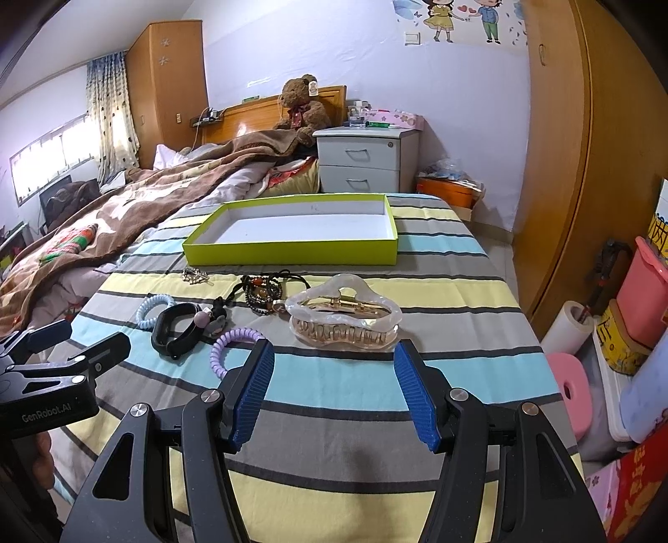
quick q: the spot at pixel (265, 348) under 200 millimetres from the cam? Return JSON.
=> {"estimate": true}
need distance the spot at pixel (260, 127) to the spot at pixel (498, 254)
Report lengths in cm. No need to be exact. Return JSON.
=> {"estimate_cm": 179}
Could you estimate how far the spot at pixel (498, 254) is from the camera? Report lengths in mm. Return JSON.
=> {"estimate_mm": 1179}
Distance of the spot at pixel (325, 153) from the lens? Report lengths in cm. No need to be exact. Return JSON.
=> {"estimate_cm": 107}
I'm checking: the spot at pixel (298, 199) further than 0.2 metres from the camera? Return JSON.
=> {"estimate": true}
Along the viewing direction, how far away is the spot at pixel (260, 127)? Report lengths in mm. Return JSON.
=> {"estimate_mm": 1609}
